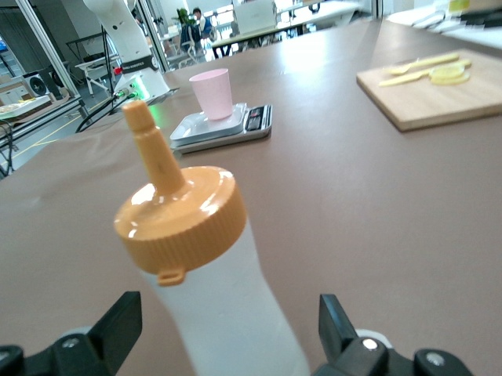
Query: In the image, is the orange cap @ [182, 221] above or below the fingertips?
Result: above
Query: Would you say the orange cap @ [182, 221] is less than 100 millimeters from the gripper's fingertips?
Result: yes
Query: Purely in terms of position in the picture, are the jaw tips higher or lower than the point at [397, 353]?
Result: higher
